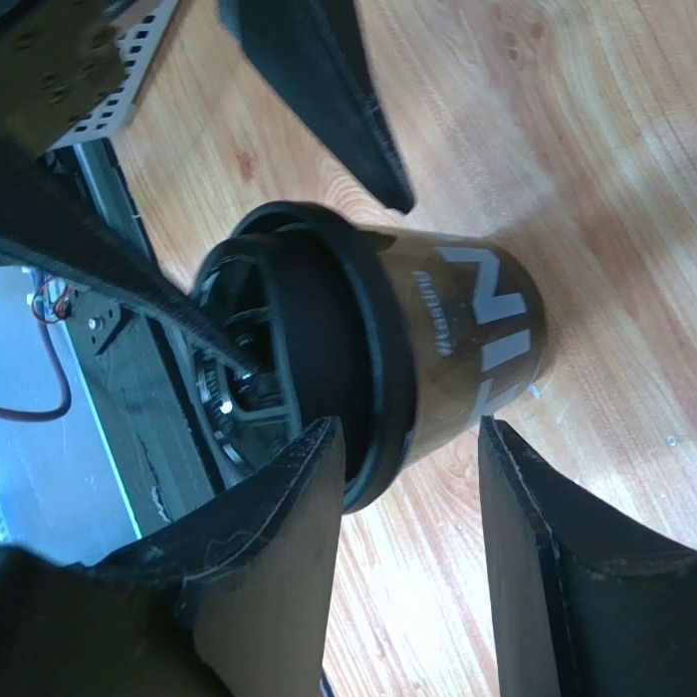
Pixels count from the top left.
Do you know how far the fingertips are from the takeout coffee @ column 470, row 328 in m?
=> Right now, the takeout coffee @ column 470, row 328 is 0.048m from the gripper tips.
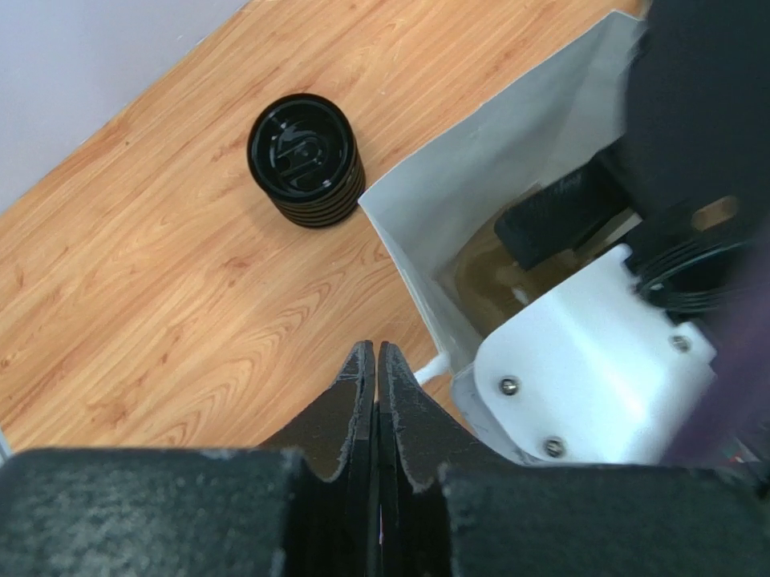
Do you know how far the fingertips are from the takeout coffee @ column 305, row 159 in m?
=> Right now, the takeout coffee @ column 305, row 159 is 0.321m from the gripper tips.
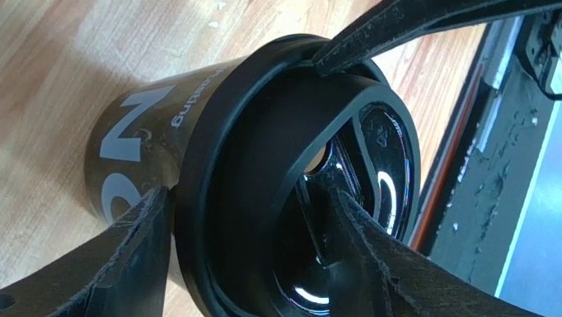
Do you know how far the fingertips are from the cup @ column 143, row 133 in m?
=> Right now, the cup @ column 143, row 133 is 0.042m from the gripper tips.
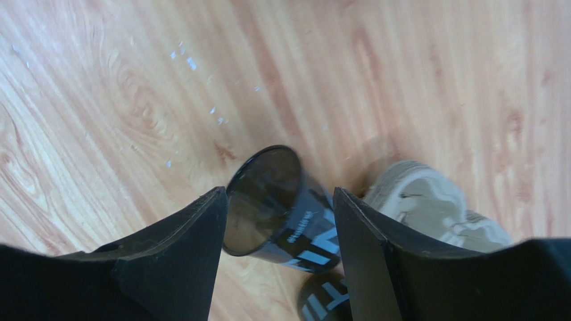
Do you know how far the fingertips are from the black takeout coffee cup @ column 288, row 220 in m?
=> Right now, the black takeout coffee cup @ column 288, row 220 is 0.037m from the gripper tips.
